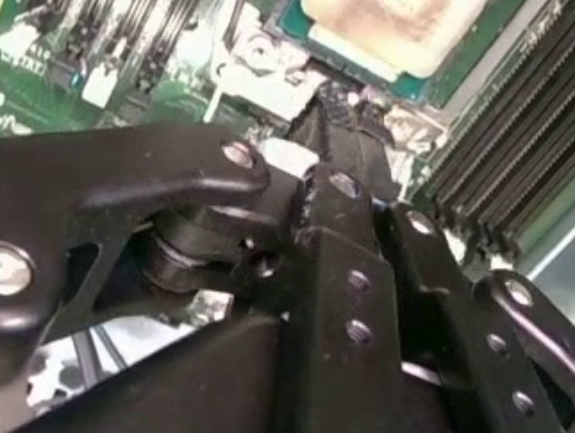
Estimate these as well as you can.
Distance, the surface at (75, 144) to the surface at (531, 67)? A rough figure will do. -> Roughly 15 cm in a straight line.
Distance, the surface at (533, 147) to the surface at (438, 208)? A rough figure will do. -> Roughly 3 cm in a straight line.
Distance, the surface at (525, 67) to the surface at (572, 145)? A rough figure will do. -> Roughly 3 cm in a straight line.
